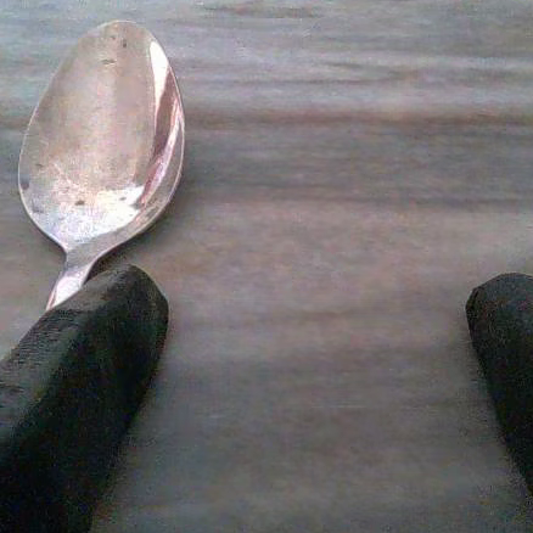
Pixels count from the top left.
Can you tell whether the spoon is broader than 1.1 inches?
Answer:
yes
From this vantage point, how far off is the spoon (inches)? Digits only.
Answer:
4.7
